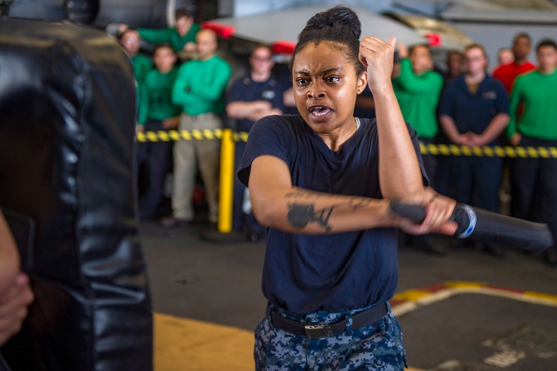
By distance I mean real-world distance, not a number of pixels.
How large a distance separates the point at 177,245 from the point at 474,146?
10.3ft

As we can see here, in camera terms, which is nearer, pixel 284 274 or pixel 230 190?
pixel 284 274

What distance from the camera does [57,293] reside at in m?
1.46

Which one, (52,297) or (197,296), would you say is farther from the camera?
(197,296)

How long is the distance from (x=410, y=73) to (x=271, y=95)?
143 cm

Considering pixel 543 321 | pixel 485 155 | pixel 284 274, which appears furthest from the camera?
pixel 485 155

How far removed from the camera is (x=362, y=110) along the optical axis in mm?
5746

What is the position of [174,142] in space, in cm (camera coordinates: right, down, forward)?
(-119, -50, 729)

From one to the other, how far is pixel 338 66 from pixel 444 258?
4868 mm

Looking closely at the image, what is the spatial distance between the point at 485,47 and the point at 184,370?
13146 mm

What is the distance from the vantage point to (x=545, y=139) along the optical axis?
6.21 meters

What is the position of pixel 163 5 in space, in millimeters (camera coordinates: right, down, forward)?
(-1532, -2396, 8469)

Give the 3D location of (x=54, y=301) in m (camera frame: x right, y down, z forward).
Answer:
(-0.52, 0.27, 1.46)

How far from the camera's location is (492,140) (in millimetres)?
6379

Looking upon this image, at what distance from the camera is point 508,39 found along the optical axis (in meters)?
14.3

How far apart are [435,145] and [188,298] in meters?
3.43

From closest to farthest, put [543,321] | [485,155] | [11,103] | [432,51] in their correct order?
[11,103] → [543,321] → [485,155] → [432,51]

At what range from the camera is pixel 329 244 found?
5.78 ft

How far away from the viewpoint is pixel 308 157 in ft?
5.89

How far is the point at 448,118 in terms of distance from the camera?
6.50 m

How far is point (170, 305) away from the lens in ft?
14.9

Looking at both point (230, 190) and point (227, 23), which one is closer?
point (230, 190)

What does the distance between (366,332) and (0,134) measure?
1.07 meters
